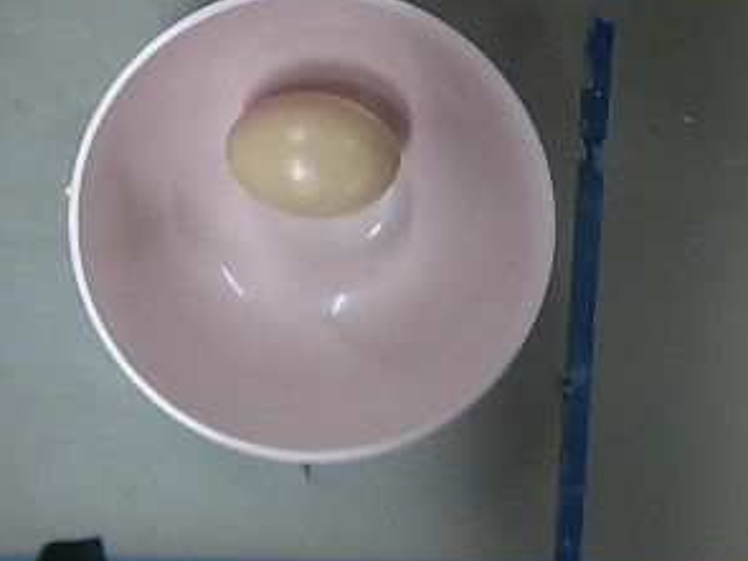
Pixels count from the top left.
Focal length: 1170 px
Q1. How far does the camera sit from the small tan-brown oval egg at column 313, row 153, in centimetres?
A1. 38 cm.

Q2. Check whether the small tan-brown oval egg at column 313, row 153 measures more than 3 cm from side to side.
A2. Yes.

